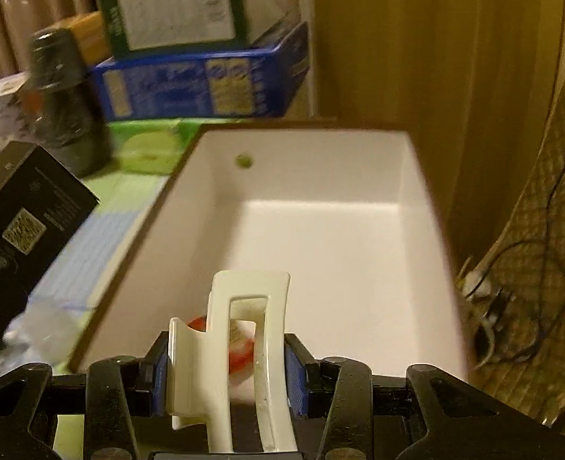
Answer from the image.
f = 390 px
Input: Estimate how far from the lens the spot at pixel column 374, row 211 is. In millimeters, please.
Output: 511
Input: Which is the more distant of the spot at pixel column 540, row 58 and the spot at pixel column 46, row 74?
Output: spot at pixel column 540, row 58
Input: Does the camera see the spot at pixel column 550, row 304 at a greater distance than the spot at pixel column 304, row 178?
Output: Yes.
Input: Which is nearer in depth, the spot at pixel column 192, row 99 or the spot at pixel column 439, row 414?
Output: spot at pixel column 439, row 414
